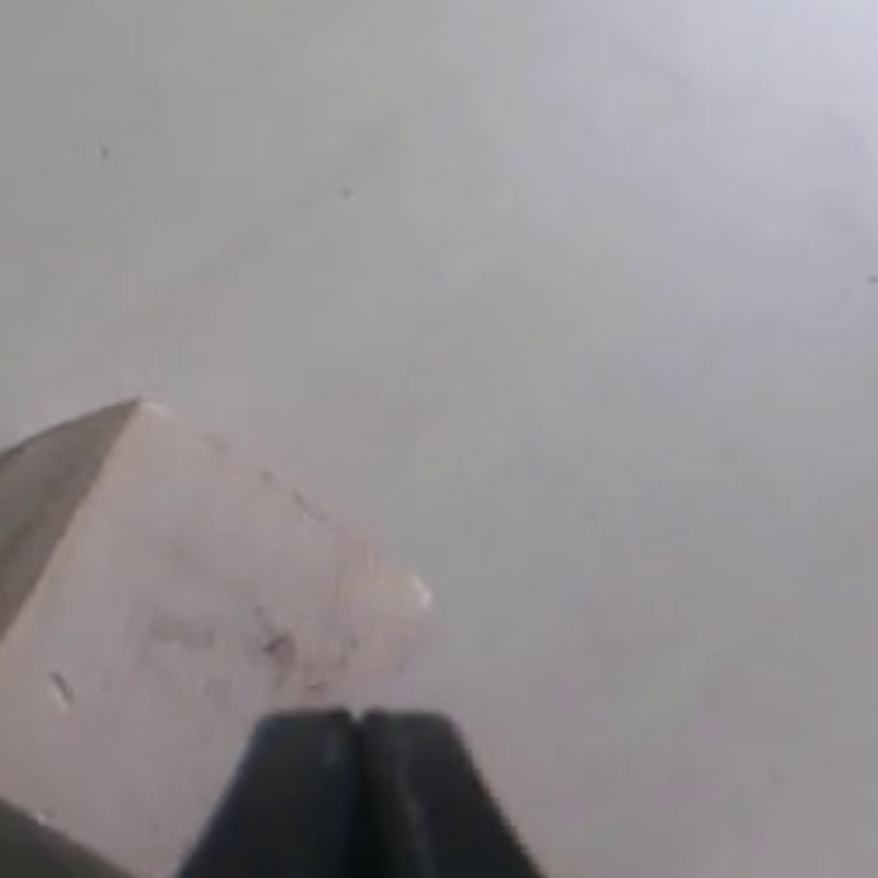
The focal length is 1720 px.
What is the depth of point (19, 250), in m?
0.209
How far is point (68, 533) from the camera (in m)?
0.166
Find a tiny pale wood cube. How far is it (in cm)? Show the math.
Location: (145, 592)
Opposite edges: (37, 841), (254, 465)
Size in pixels = √((254 − 37)² + (841 − 465)²) = 434 px
Physical size ≈ 4.2 cm
Depth = focal length × physical size ÷ size in pixels = 1720 × 4.2 ÷ 434 = 16.6 cm
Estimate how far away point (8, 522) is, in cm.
18.7
